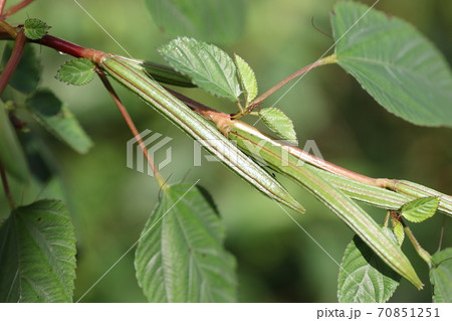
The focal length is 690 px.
how far away is the leaf stem near (133, 129) from the camera in this shot
[cm] Round it. Use a full sentence.
Answer:
The camera's distance to the leaf stem near (133, 129) comes out to 24 cm.
Check the photo: how much farther is point (16, 102) than the green leaf near (185, 251) in cm? Round it. Use a full sentence.
Answer:
Point (16, 102) is more remote from the camera than the green leaf near (185, 251) by 6 cm.
Guess how far the elongated ridged pod near (197, 128) is from the lens. [cm] Round it. Use a full sentence.
Answer:
From the lens, the elongated ridged pod near (197, 128) is about 22 cm away.
